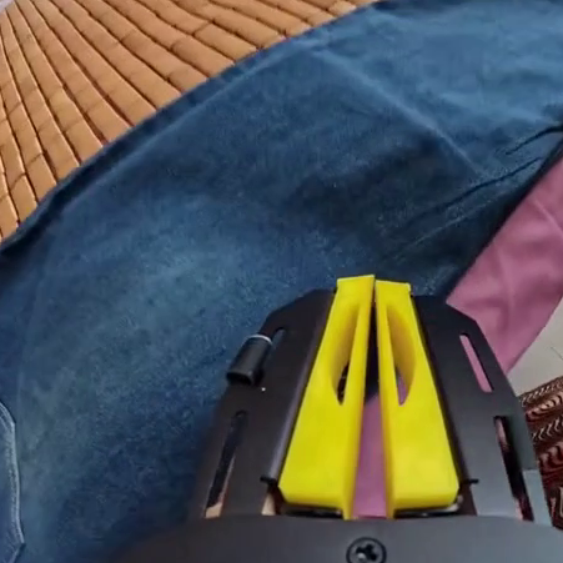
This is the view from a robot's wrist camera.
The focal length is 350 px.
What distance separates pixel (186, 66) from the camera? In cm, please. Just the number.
28
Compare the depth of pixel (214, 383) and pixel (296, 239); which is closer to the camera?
pixel (214, 383)
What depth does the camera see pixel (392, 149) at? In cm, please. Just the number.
20
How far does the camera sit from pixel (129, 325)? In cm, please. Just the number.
18
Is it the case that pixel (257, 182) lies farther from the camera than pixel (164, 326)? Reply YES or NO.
YES
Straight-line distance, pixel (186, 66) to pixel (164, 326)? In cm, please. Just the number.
24
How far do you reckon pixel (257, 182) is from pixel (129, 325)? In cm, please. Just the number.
11
